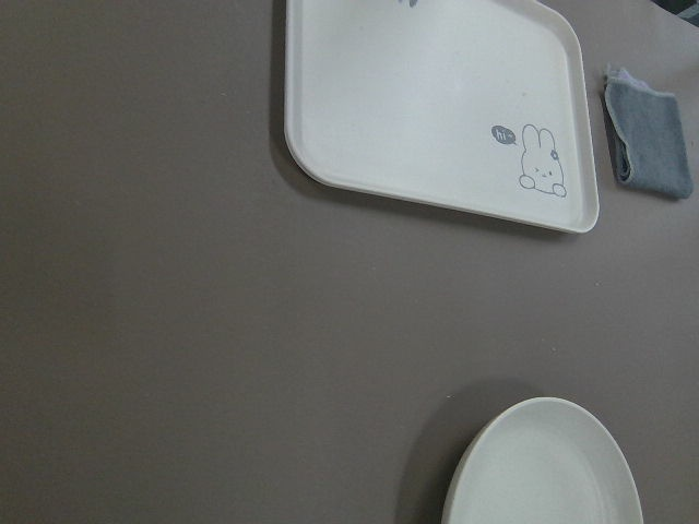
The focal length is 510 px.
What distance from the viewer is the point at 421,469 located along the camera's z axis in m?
0.334

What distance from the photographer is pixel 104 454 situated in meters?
0.247

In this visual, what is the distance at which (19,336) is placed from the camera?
0.239 metres

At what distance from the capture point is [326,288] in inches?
12.76

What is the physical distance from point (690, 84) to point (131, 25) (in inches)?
25.69

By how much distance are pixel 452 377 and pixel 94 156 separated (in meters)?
0.266

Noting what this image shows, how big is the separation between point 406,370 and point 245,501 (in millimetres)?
130

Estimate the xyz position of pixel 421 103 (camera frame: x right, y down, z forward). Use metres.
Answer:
(0.055, -0.126, 0.395)

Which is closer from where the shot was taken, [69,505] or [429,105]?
[69,505]

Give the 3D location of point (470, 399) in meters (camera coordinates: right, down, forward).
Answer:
(0.086, 0.096, 0.365)

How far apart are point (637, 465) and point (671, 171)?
0.310 m

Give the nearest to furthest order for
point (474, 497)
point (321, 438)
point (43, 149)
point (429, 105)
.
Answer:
point (43, 149), point (321, 438), point (474, 497), point (429, 105)

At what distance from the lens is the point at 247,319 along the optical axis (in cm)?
29.5

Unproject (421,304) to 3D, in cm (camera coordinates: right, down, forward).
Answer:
(5.0, 2.8, 35.9)

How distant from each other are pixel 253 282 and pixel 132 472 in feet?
0.384

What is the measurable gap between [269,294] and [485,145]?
23.0 cm

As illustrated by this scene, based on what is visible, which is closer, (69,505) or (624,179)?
(69,505)

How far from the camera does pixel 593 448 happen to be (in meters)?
0.395

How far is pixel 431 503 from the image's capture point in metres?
0.333

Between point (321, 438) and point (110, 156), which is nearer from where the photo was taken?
point (110, 156)

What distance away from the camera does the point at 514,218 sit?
410 millimetres

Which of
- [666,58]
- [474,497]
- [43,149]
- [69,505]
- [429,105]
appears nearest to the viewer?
[69,505]

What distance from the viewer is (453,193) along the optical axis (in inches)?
15.43
